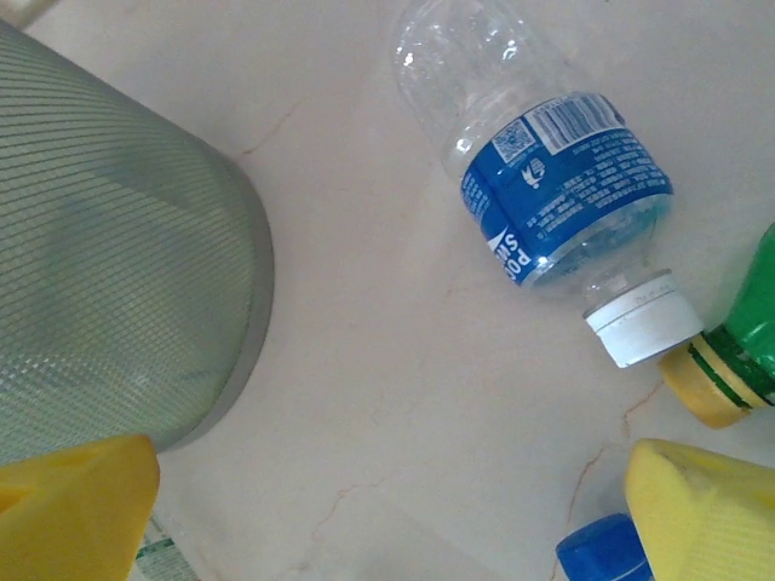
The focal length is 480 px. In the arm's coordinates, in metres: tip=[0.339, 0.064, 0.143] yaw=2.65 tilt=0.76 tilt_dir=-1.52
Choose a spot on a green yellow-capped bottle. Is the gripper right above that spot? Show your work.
Green yellow-capped bottle: pixel (741, 345)
Spot straight below the gripper: (519, 410)
Error right in the picture ~ 0.077 m
Error up in the picture ~ 0.025 m
Picture right, in the arm's axes = (cos(yaw), sin(yaw)) = (cos(2.65), sin(2.65)) = (-0.882, 0.472)
Picture up, in the arm's axes = (-sin(yaw), cos(yaw)) = (-0.472, -0.882)
Move = error right * picture right + error up * picture up = 0.077 * (-0.882, 0.472) + 0.025 * (-0.472, -0.882) = (-0.080, 0.014) m
New position = tip + move = (0.339, 0.064) + (-0.080, 0.014) = (0.259, 0.078) m
Length of the move = sqrt((-0.080)**2 + 0.014**2) = 0.081 m
Lined up (within 0.02 m)? 0.081 >= 0.02, so no
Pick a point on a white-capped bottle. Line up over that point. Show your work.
White-capped bottle: pixel (557, 206)
Spot straight below the gripper: (519, 410)
Error right in the picture ~ 0.027 m
Error up in the picture ~ 0.069 m
Picture right, in the arm's axes = (cos(yaw), sin(yaw)) = (cos(2.65), sin(2.65)) = (-0.882, 0.472)
Picture up, in the arm's axes = (-sin(yaw), cos(yaw)) = (-0.472, -0.882)
Move = error right * picture right + error up * picture up = 0.027 * (-0.882, 0.472) + 0.069 * (-0.472, -0.882) = (-0.056, -0.048) m
New position = tip + move = (0.339, 0.064) + (-0.056, -0.048) = (0.283, 0.016) m
Length of the move = sqrt((-0.056)**2 + (-0.048)**2) = 0.074 m
Lined up before the move (within 0.02 m)? 0.074 >= 0.02, so no
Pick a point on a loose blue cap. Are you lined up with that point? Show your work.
Loose blue cap: pixel (600, 551)
Spot straight below the gripper: (519, 410)
Error right in the picture ~ 0.031 m
Error up in the picture ~ -0.043 m
Picture right, in the arm's axes = (cos(yaw), sin(yaw)) = (cos(2.65), sin(2.65)) = (-0.882, 0.472)
Picture up, in the arm's axes = (-sin(yaw), cos(yaw)) = (-0.472, -0.882)
Move = error right * picture right + error up * picture up = 0.031 * (-0.882, 0.472) + (-0.043) * (-0.472, -0.882) = (-0.007, 0.053) m
New position = tip + move = (0.339, 0.064) + (-0.007, 0.053) = (0.332, 0.117) m
Length of the move = sqrt((-0.007)**2 + 0.053**2) = 0.053 m
Lined up (within 0.02 m)? 0.053 >= 0.02, so no
